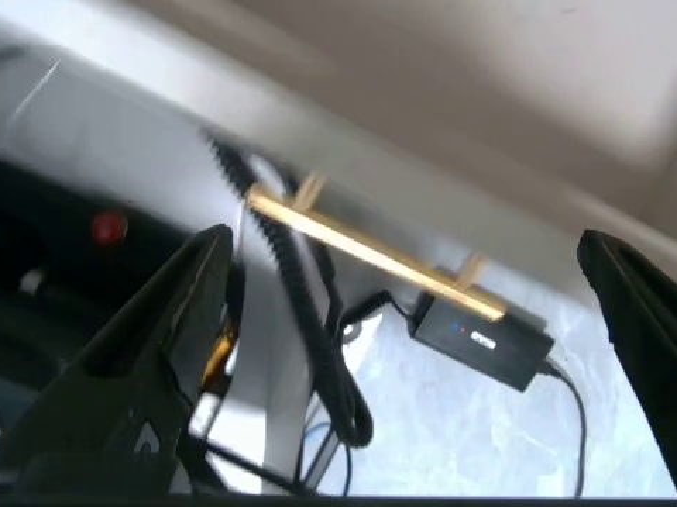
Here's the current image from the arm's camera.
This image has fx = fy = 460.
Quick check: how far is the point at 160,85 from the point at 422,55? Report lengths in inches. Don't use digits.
eight inches
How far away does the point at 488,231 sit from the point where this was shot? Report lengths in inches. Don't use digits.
six inches
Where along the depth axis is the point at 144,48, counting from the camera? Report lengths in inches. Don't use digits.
five inches
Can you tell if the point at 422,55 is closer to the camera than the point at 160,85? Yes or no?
no
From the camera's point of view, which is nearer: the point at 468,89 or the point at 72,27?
the point at 72,27
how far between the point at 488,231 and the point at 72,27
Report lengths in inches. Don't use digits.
five inches
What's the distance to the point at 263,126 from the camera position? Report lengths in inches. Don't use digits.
five inches
